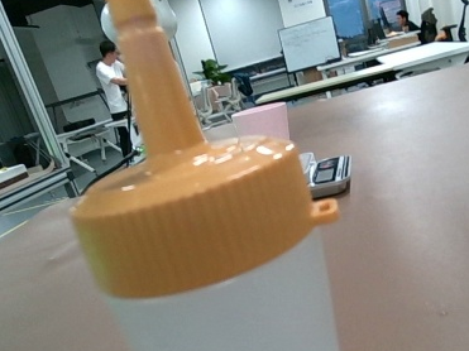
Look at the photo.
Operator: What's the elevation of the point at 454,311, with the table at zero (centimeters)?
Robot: 0.0 cm
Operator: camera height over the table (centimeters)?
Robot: 17.5 cm
